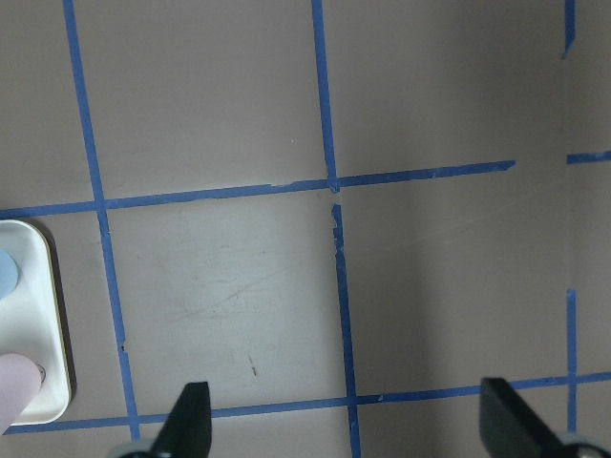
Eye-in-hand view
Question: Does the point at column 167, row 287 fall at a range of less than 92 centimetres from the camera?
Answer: Yes

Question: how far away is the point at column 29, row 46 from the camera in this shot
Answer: Approximately 43.2 centimetres

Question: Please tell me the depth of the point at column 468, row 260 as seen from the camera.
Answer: Approximately 46.5 centimetres

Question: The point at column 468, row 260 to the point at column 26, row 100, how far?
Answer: Approximately 47.8 centimetres

